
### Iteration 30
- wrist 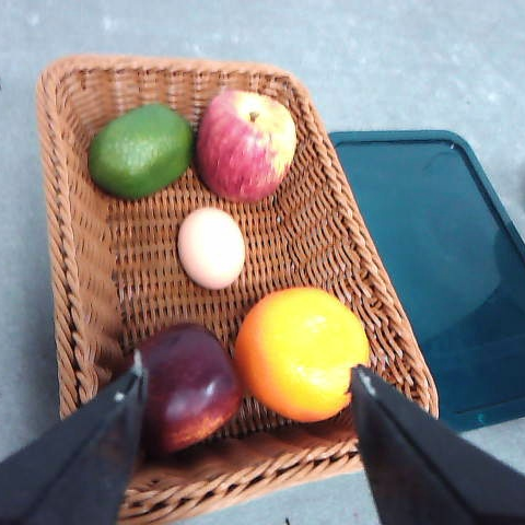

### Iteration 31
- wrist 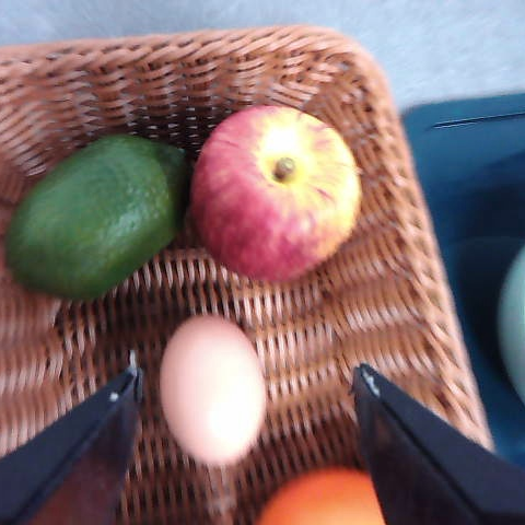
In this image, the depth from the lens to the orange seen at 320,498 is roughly 192 millimeters.
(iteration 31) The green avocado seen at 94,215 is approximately 51 millimeters in width.
